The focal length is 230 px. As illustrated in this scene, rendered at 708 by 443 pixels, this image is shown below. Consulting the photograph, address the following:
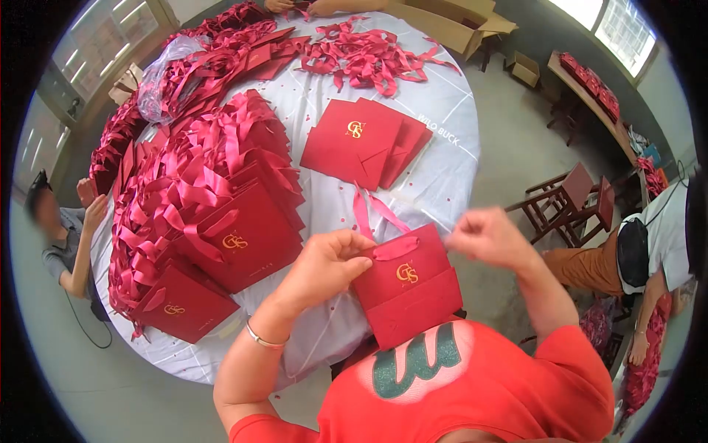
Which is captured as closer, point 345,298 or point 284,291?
point 284,291

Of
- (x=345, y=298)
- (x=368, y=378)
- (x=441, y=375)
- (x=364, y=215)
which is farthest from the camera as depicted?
(x=364, y=215)

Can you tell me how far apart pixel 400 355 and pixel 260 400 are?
21.0 cm

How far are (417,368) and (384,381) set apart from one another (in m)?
0.044

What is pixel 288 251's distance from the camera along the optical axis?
1.019ft

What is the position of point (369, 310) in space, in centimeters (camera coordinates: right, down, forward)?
(1.3, 10.9, 27.5)

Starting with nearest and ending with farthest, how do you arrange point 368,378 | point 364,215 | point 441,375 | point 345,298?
1. point 441,375
2. point 368,378
3. point 345,298
4. point 364,215

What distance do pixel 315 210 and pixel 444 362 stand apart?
276mm

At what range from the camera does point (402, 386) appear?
21.4 cm

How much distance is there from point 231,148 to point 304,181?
0.144 metres

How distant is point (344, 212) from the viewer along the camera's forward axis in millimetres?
338

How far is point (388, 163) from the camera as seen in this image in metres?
0.338

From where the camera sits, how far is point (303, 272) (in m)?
0.230

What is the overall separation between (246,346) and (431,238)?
27.5cm

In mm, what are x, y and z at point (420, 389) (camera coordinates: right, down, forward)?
(69, 188, 201)

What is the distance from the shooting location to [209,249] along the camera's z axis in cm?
22.1

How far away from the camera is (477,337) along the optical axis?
0.228 m

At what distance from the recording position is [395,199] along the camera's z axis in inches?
13.52

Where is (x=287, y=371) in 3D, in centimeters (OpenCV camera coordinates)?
(-10.4, 21.3, 26.5)

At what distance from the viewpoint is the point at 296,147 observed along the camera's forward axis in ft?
1.248

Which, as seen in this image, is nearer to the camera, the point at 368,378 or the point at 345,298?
the point at 368,378

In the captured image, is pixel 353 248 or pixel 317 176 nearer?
pixel 353 248

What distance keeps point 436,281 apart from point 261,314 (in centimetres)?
22.9
